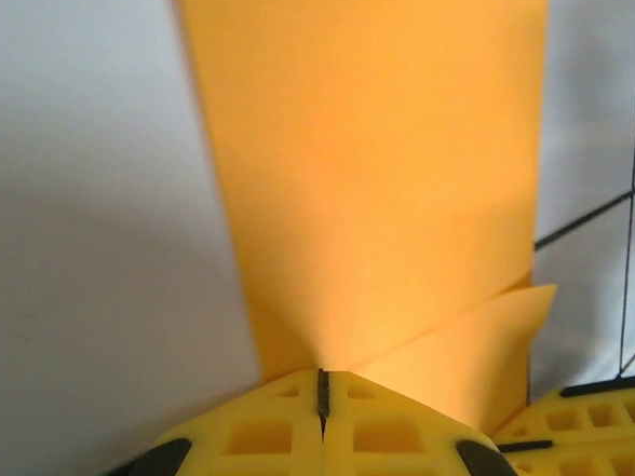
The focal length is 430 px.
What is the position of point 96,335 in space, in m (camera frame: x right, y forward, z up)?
(-0.035, 0.067, -0.015)

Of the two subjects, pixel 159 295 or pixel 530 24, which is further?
pixel 530 24

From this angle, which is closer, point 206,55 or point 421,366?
point 206,55

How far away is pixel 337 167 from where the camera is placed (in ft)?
0.298

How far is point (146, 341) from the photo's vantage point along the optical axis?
71 millimetres

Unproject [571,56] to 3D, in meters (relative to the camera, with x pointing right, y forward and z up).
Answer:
(0.088, 0.147, 0.063)

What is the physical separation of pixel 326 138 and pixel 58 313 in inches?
2.25

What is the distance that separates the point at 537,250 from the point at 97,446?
14.4 centimetres

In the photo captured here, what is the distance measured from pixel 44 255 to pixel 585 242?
19.1 centimetres

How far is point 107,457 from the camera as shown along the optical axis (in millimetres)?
70

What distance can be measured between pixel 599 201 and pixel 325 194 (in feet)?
0.491

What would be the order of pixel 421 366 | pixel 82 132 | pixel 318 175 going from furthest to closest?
pixel 421 366 → pixel 318 175 → pixel 82 132

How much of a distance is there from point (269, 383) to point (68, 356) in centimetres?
3.6

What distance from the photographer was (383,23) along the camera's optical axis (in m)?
0.093

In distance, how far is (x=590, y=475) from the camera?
0.419ft

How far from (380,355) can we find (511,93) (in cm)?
8.6

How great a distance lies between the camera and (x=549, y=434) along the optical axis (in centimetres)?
14.0

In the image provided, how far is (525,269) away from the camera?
14.8 centimetres

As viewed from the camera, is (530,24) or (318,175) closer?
(318,175)

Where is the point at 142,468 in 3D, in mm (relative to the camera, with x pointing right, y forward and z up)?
(-24, 58, -31)

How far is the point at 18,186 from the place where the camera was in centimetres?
5.8

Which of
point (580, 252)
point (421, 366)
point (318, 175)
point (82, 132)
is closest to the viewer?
point (82, 132)

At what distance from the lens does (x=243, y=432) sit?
7.2 cm
